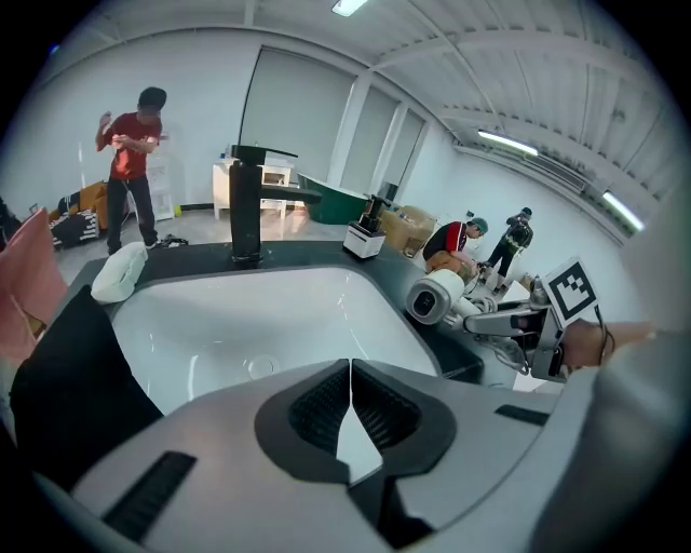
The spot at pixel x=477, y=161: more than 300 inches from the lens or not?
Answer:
No.
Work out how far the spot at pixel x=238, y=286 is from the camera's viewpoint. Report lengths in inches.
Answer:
8.9 inches.
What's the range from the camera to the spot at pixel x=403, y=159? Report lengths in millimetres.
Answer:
3105 millimetres.
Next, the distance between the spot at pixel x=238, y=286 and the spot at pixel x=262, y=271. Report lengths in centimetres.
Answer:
5.0 centimetres.
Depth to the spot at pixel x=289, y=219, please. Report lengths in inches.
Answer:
92.5 inches.
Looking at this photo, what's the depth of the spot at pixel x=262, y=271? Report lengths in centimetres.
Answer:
26.3 centimetres.
